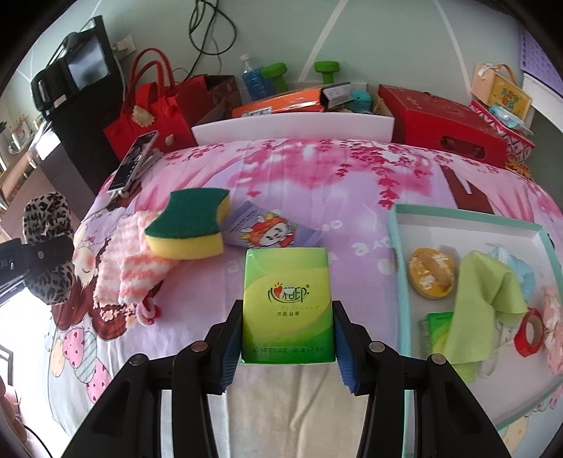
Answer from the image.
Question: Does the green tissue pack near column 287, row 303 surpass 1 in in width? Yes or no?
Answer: Yes.

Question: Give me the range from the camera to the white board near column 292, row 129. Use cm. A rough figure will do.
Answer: 36 cm.

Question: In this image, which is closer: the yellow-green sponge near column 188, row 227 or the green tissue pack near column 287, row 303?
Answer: The green tissue pack.

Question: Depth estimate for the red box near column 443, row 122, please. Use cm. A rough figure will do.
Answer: 31 cm.

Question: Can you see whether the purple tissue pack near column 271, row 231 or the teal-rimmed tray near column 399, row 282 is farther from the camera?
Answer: The purple tissue pack.

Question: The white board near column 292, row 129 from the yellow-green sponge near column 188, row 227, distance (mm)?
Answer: 290 mm.

